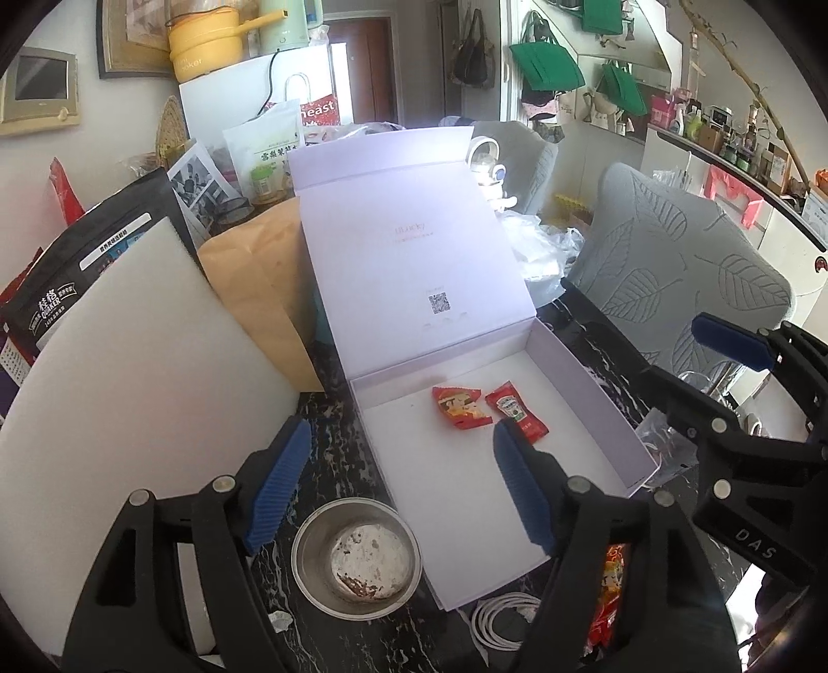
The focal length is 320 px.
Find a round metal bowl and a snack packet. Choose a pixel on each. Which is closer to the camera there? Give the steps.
Round metal bowl: at (355, 557), depth ~ 22.6 cm
Snack packet: at (458, 403), depth ~ 30.2 cm
Depths: 22.6 < 30.2
Answer: round metal bowl
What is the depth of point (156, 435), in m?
0.160
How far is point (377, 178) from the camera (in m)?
0.343
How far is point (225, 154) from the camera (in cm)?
47.2
